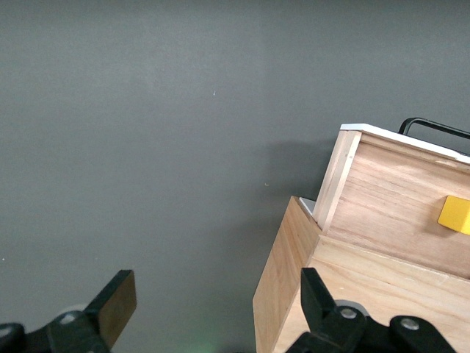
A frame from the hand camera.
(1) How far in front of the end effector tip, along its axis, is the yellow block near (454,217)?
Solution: 26.0 cm
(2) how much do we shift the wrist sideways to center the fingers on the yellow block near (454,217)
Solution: 33.6 cm to the right
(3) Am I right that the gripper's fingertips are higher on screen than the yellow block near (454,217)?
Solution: no
